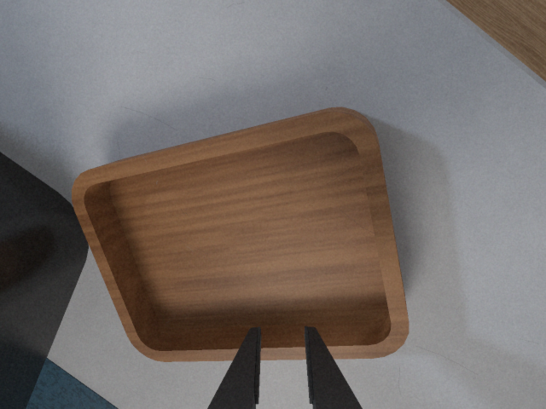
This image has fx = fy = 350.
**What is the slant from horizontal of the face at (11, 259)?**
~90 deg

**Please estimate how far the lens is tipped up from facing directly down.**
~24 deg

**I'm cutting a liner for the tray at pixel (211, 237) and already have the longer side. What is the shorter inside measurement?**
~86 mm

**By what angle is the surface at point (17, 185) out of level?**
~90 deg

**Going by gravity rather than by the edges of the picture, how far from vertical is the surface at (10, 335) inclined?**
~0 deg

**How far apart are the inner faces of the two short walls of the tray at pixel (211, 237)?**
~119 mm

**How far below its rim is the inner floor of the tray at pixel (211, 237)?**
~16 mm

